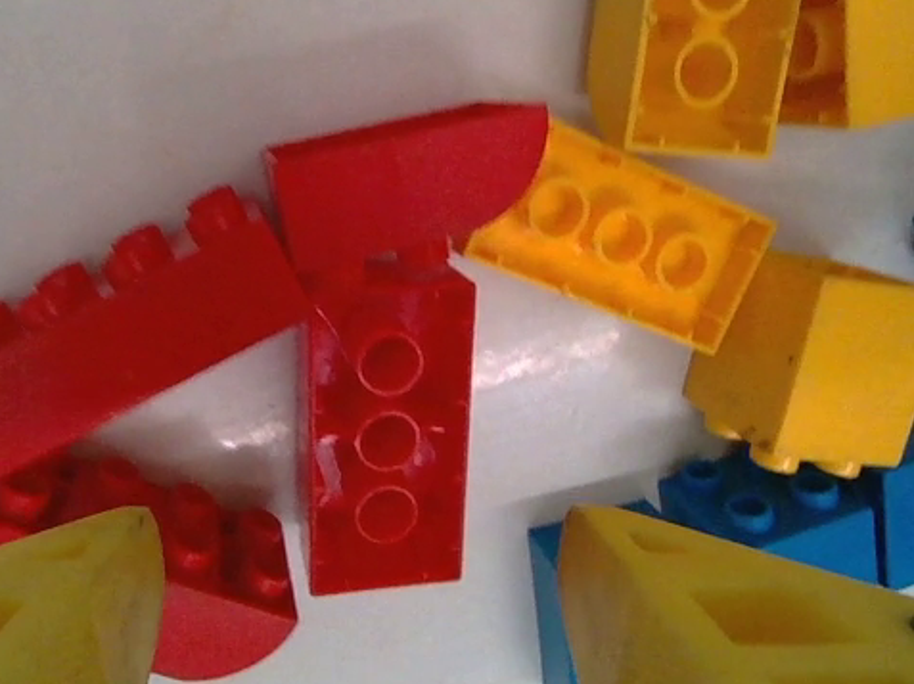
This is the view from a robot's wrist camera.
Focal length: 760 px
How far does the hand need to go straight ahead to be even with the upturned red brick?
0.049 m
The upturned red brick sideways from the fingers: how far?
right: 0.006 m
